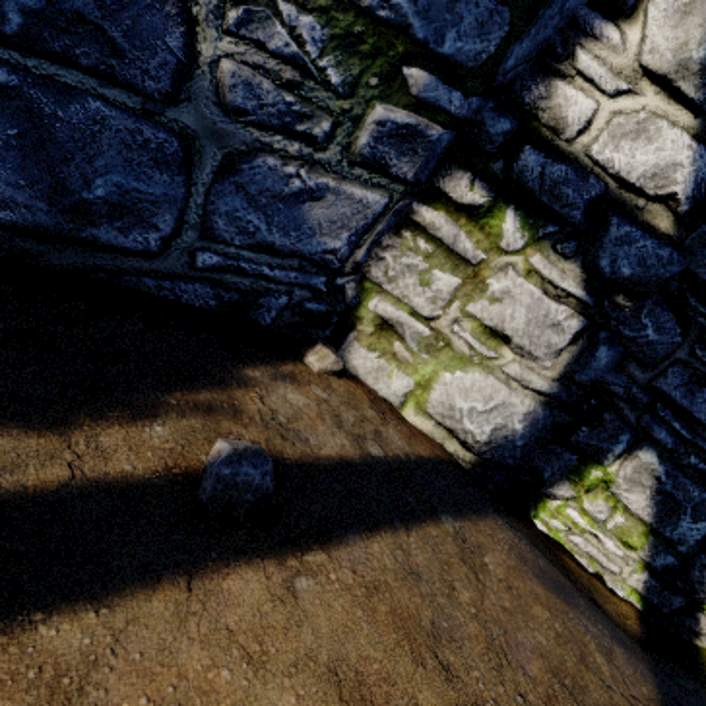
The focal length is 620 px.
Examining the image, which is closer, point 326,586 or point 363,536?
point 326,586

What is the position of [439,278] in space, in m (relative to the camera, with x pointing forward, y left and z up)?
(3.60, -0.53, 0.45)

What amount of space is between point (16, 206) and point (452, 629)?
8.19ft

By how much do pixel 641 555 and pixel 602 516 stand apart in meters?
0.39

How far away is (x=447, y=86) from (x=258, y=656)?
8.11 ft

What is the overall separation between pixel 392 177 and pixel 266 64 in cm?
89

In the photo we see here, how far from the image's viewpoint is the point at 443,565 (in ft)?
9.38

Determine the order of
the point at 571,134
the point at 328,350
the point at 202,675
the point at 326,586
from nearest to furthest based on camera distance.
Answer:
the point at 202,675 → the point at 326,586 → the point at 571,134 → the point at 328,350

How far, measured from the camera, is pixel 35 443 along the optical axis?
2.26 meters

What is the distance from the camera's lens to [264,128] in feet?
9.04

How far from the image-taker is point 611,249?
3300 millimetres

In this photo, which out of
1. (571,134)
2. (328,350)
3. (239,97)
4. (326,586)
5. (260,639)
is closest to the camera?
(260,639)

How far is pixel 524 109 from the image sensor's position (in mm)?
3179

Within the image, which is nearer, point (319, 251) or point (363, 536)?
point (363, 536)

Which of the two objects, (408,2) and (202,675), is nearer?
(202,675)

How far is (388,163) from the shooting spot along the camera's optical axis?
3104mm

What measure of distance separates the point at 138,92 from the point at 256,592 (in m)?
1.92

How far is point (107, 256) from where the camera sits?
304 centimetres

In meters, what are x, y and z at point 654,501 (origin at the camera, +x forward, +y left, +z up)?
(3.89, -1.99, -0.97)

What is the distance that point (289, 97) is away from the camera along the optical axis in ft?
8.78

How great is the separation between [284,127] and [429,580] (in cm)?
210

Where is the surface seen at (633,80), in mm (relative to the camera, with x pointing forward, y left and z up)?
(3031, -1473, 1427)

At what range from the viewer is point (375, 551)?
268cm
